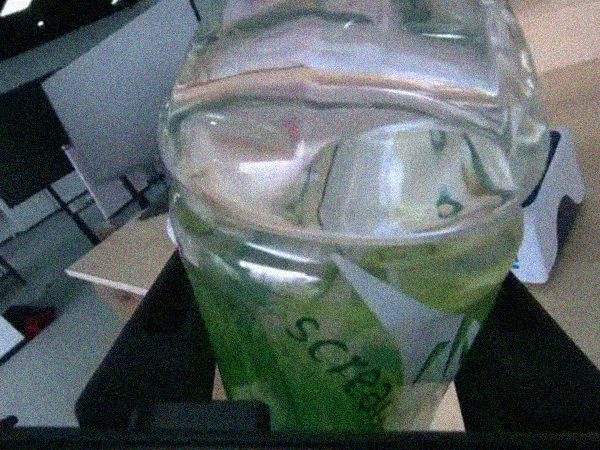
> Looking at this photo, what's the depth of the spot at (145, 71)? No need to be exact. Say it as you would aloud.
eighty-eight centimetres
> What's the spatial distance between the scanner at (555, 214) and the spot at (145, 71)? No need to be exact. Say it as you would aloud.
eighty-four centimetres
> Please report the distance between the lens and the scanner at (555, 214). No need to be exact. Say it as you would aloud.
thirty-two centimetres
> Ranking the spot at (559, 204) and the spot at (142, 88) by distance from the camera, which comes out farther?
the spot at (142, 88)
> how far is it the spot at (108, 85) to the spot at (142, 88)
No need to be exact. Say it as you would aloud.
eleven centimetres
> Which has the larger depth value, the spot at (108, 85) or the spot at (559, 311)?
the spot at (108, 85)
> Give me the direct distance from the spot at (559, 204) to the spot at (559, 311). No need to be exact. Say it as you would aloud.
nine centimetres
